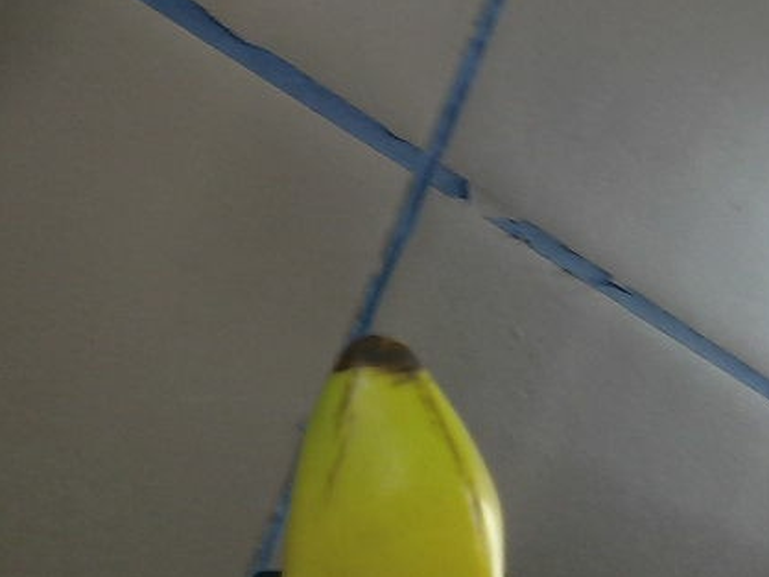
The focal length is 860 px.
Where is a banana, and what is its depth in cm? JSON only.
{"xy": [397, 509], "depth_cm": 11.7}
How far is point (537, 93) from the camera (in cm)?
28.1
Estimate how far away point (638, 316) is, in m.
0.300
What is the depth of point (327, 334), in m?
0.262
